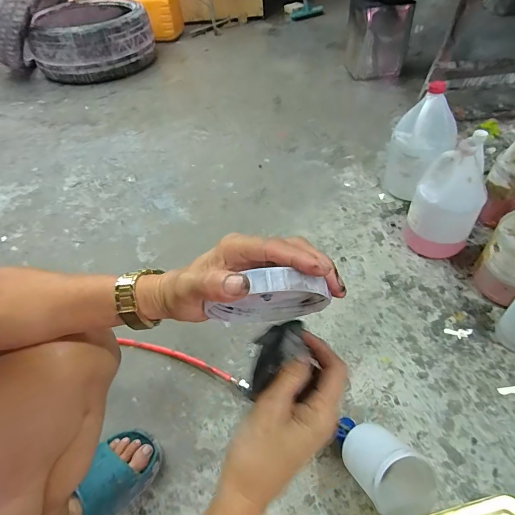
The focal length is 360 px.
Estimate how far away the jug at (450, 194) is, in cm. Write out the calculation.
Edges: (481, 130), (422, 256)
Actual size ~ 34.8 cm
Size in the image = sqrt((481 - 422)**2 + (256 - 130)**2) = 139 px
Distance from the camera = focal length * actual size / size in the image = 360 * 34.8 / 139 = 90.1 cm
